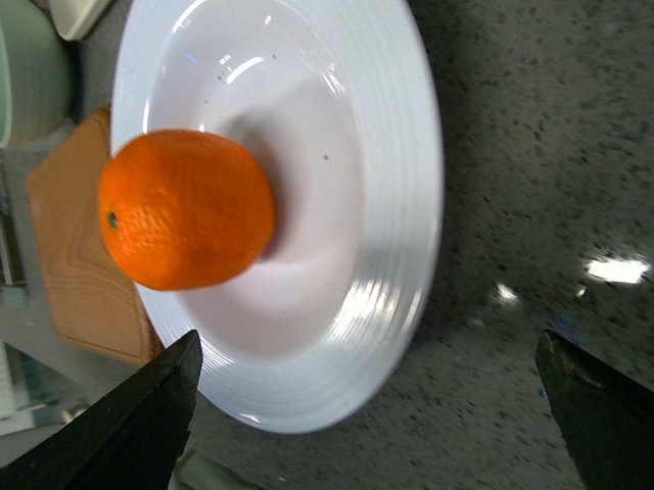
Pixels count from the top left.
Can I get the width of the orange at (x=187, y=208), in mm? That'd be about 72 mm.
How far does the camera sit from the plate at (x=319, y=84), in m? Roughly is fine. Roughly 0.17 m.
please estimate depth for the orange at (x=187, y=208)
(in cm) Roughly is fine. Roughly 15 cm from the viewpoint.
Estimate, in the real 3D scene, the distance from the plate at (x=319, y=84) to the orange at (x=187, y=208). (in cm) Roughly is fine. Around 7 cm, point to point.
